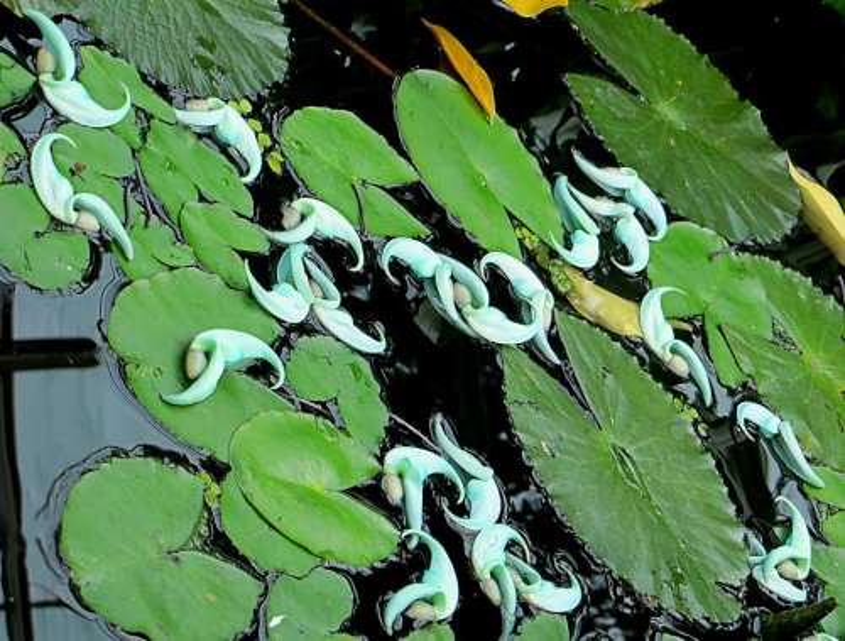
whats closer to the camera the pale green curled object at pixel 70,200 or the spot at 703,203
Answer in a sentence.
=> The nearer to the camera, of the pale green curled object at pixel 70,200 and the spot at 703,203, is the pale green curled object at pixel 70,200.
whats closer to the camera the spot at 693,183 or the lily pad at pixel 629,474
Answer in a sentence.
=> The nearer to the camera, of the spot at 693,183 and the lily pad at pixel 629,474, is the lily pad at pixel 629,474.
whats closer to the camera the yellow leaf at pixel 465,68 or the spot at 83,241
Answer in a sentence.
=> The nearer to the camera, of the yellow leaf at pixel 465,68 and the spot at 83,241, is the spot at 83,241.
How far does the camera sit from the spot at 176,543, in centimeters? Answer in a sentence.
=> The z-distance from the camera to the spot at 176,543 is 82.7 cm.
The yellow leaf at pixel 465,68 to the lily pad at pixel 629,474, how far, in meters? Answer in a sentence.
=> The actual distance between the yellow leaf at pixel 465,68 and the lily pad at pixel 629,474 is close to 0.277 m.
